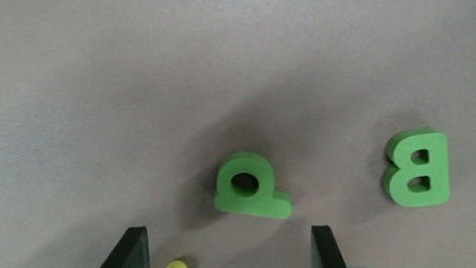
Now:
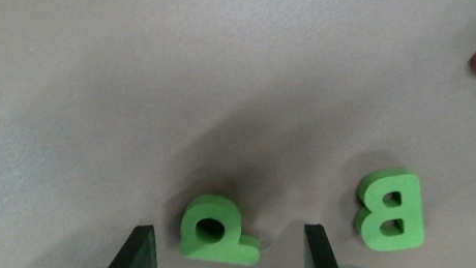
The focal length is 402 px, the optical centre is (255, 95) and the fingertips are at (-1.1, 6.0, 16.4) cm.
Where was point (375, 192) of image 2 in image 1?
[403, 150]
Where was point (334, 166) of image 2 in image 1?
[363, 127]
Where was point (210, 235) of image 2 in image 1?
[245, 189]
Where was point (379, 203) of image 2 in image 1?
[407, 160]
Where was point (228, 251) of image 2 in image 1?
[262, 205]
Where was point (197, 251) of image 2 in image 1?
[232, 205]
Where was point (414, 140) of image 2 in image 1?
[441, 101]
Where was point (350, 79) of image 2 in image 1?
[373, 50]
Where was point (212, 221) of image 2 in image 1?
[247, 176]
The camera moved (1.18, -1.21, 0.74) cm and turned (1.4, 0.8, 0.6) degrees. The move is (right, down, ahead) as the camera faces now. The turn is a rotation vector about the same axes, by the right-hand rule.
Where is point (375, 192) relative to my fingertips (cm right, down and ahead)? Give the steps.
Match in image 1: (403, 150)
Lens distortion: small
Without the rotation = (403, 150) rotated by (-1.4, -0.8, -0.6) degrees = (398, 158)
Disparity in y = 158 - 192 = -34 px
Pixels from centre = 158 - 95 = 63 px
Depth = (focal length * move down - pixels from centre * move ahead) / disparity = (402 * (-1.21) - 63 * 0.74) / (-34) = (-486.42 - 46.62) / (-34) = -533.04 / (-34) = 15.7 cm
Right of the camera = (x - centre x) * depth / focal length = (375 - 255) * 15.7 / 402 = 4.7 cm
Down from the camera = (y - centre y) * depth / focal length = (192 - 95) * 15.7 / 402 = 3.8 cm
Offset = (right, down, depth) - fingertips = (4.7, 3.8, 15.7) - (-1.1, 6.0, 16.4) = (5.8, -2.2, -0.7) cm
Between the fingers? no
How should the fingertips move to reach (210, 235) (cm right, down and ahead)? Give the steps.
Match in image 1: (245, 189)
Lens distortion: small
Without the rotation = (245, 189) rotated by (-1.4, -0.8, -0.6) degrees = (240, 200)
Disparity in y = 200 - 235 = -35 px
Pixels from centre = 200 - 95 = 105 px
Depth = (focal length * move down - pixels from centre * move ahead) / disparity = (402 * (-1.21) - 105 * 0.74) / (-35) = (-486.42 - 77.7) / (-35) = -564.12 / (-35) = 16.1 cm
Right of the camera = (x - centre x) * depth / focal length = (210 - 255) * 16.1 / 402 = -1.8 cm
Down from the camera = (y - centre y) * depth / focal length = (235 - 95) * 16.1 / 402 = 5.6 cm
Offset = (right, down, depth) - fingertips = (-1.8, 5.6, 16.1) - (-1.1, 6.0, 16.4) = (-0.7, -0.4, -0.3) cm
Between the fingers? yes
